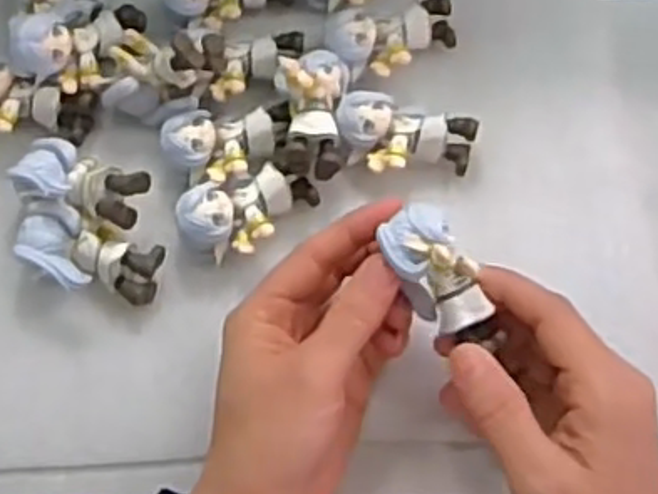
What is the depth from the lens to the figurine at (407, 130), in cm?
44.9
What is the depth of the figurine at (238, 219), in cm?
43.8
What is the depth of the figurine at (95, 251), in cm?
43.4
